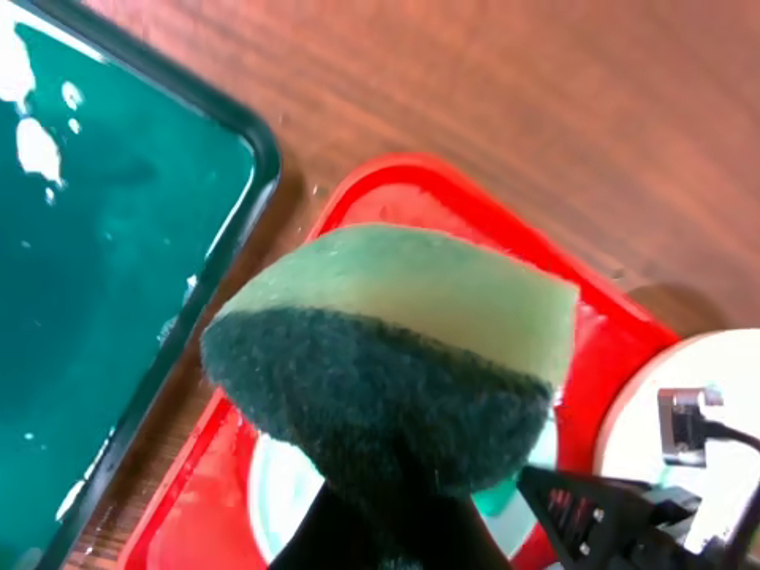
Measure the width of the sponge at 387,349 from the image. 0.051 meters
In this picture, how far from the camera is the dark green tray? 0.238 meters
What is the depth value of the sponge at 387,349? 0.071 meters
